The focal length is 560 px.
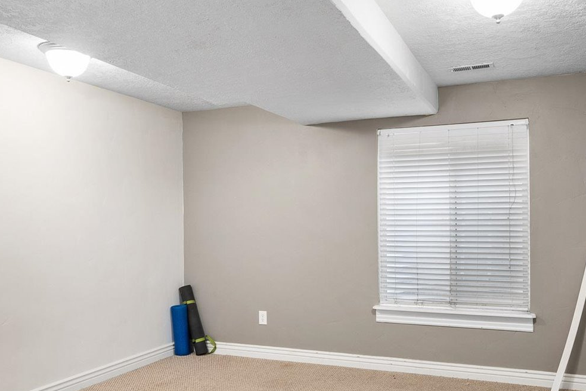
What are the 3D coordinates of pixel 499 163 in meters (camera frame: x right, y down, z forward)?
(1.60, -0.24, 4.42)

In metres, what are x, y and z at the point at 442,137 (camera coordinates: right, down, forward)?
(1.20, -0.46, 4.60)

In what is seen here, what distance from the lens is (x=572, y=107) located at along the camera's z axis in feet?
13.9

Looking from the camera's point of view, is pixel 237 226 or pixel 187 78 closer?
pixel 187 78

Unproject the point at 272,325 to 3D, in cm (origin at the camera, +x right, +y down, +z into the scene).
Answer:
(-19, 119, 513)

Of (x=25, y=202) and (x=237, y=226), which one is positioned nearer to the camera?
(x=25, y=202)

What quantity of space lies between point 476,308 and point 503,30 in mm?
2193

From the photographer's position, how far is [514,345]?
432 centimetres

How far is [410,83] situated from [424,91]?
50cm

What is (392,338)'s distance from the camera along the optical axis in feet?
15.4

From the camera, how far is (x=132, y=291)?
4788 millimetres

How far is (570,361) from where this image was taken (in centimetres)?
420

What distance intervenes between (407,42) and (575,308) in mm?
2332

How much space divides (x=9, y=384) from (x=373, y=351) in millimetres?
2785

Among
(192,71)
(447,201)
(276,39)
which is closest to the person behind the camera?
(276,39)

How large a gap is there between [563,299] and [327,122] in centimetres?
232

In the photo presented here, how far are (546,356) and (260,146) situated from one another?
2.93 m

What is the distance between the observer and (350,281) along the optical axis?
4.87 m

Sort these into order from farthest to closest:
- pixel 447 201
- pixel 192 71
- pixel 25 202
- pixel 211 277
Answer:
pixel 211 277 > pixel 447 201 > pixel 25 202 > pixel 192 71

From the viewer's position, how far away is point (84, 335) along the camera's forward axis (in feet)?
14.1

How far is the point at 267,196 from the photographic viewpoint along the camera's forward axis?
5197 mm

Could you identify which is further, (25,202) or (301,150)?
(301,150)

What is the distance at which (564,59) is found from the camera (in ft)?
12.6
